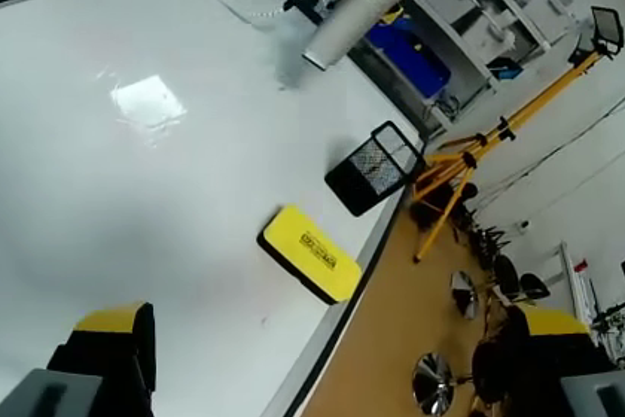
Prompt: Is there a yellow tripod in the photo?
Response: Yes, there is.

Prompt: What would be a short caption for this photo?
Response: Gripper above a white tabletop

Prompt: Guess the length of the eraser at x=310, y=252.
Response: 11.3cm.

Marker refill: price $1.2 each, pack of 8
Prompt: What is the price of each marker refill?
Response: $1.2

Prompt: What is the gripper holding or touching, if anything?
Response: The gripper isn't holding anything; its fingers are open and empty.

